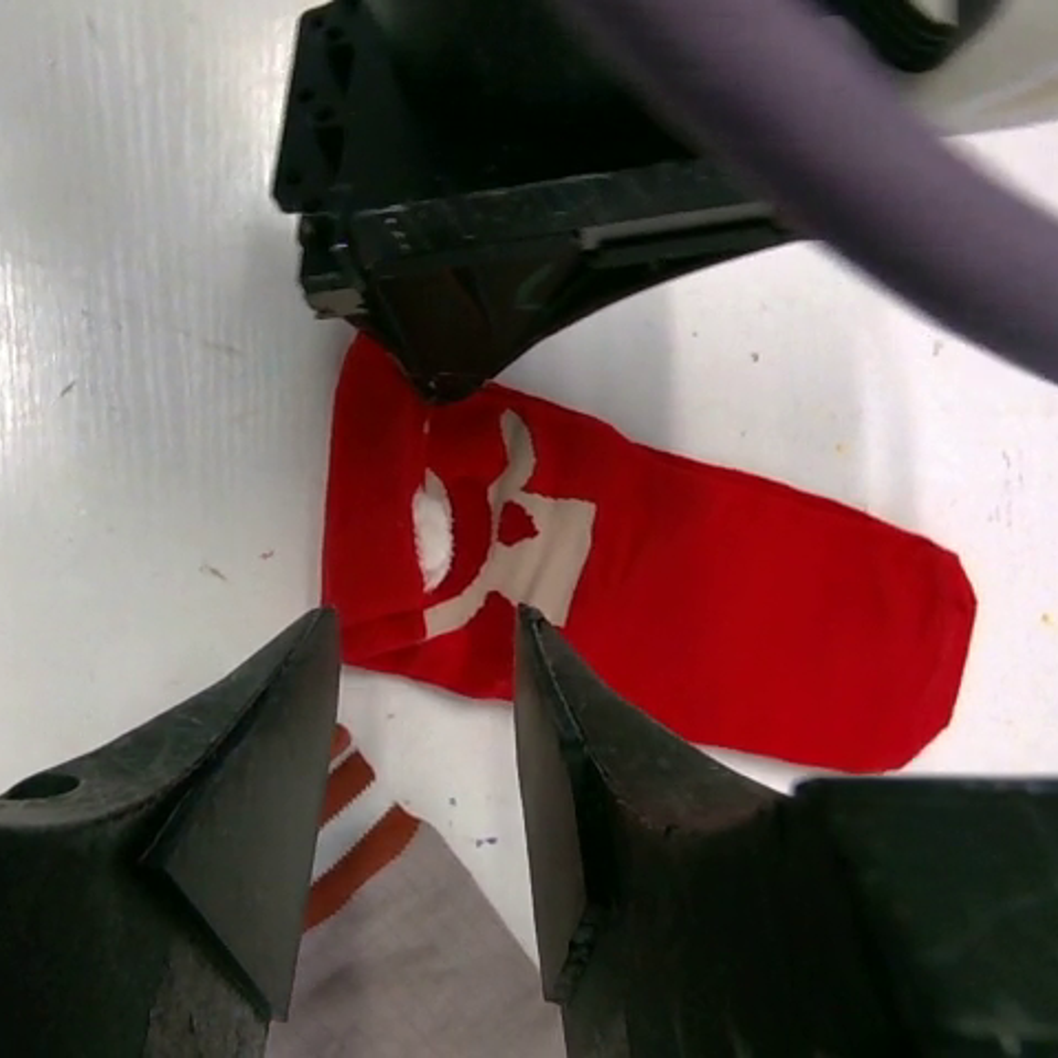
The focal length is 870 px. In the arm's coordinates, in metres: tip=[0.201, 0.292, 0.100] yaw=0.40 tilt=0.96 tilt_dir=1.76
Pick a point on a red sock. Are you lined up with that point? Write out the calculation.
Red sock: pixel (702, 596)
Spot straight below the gripper: (353, 612)
Gap right in the image ≈ 0.106 m
Gap up in the image ≈ 0.003 m
Image right, in the arm's axes = (cos(yaw), sin(yaw)) = (cos(0.40), sin(0.40)) = (0.921, 0.389)
Image up, in the arm's axes = (-sin(yaw), cos(yaw)) = (-0.389, 0.921)
Move = gap right * image right + gap up * image up = 0.106 * (0.921, 0.389) + 0.003 * (-0.389, 0.921) = (0.096, 0.044) m
Target = tip + move = (0.201, 0.292) + (0.096, 0.044) = (0.297, 0.336) m
Distance to move = sqrt(0.096^2 + 0.044^2) = 0.106 m
Lined up (within 0.02 m)? 0.106 >= 0.02, so no
